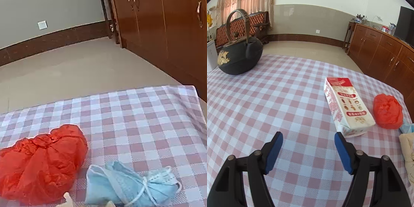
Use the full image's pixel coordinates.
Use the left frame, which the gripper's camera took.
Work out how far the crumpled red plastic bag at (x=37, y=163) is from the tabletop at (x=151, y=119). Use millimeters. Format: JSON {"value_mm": 166}
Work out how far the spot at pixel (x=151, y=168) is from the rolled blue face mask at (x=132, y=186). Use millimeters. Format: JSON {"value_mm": 61}
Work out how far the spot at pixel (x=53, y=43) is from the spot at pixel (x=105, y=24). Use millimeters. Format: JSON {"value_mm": 612}
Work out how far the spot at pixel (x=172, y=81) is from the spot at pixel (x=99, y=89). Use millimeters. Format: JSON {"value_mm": 460}
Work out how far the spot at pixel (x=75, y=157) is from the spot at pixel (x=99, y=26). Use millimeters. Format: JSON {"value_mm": 2490}
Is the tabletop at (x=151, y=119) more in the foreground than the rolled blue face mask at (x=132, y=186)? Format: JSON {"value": false}
